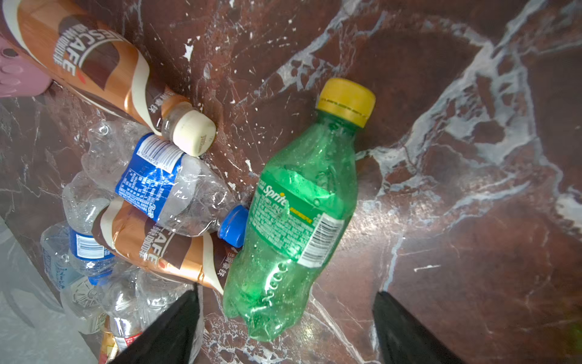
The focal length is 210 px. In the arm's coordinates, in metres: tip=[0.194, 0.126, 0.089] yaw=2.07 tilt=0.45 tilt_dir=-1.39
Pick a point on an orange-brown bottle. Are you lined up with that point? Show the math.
Orange-brown bottle: pixel (88, 57)
Where the gripper would land: (297, 268)
Offset right in the picture ≈ -0.159 m
Offset up in the picture ≈ 0.109 m
Picture right, in the arm's axes = (cos(yaw), sin(yaw)) = (cos(2.07), sin(2.07)) = (-0.479, 0.878)
Picture up, in the arm's axes = (-sin(yaw), cos(yaw)) = (-0.878, -0.479)
Move = offset right * picture right + offset up * picture up = -0.159 * (-0.479, 0.878) + 0.109 * (-0.878, -0.479) = (-0.020, -0.192) m
Target = tip + move = (0.194, 0.126) + (-0.020, -0.192) = (0.174, -0.066) m
Distance to move = sqrt((-0.020)^2 + (-0.192)^2) = 0.193 m
Lined up (within 0.02 m)? 0.193 >= 0.02, so no
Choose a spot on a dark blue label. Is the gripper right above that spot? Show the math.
Dark blue label: pixel (146, 183)
Where the gripper would land: (297, 268)
Offset right in the picture ≈ -0.137 m
Offset up in the picture ≈ 0.024 m
Picture right, in the arm's axes = (cos(yaw), sin(yaw)) = (cos(2.07), sin(2.07)) = (-0.479, 0.878)
Picture up, in the arm's axes = (-sin(yaw), cos(yaw)) = (-0.878, -0.479)
Move = offset right * picture right + offset up * picture up = -0.137 * (-0.479, 0.878) + 0.024 * (-0.878, -0.479) = (0.045, -0.132) m
Target = tip + move = (0.194, 0.126) + (0.045, -0.132) = (0.239, -0.006) m
Distance to move = sqrt(0.045^2 + (-0.132)^2) = 0.139 m
Lined up (within 0.02 m)? 0.139 >= 0.02, so no
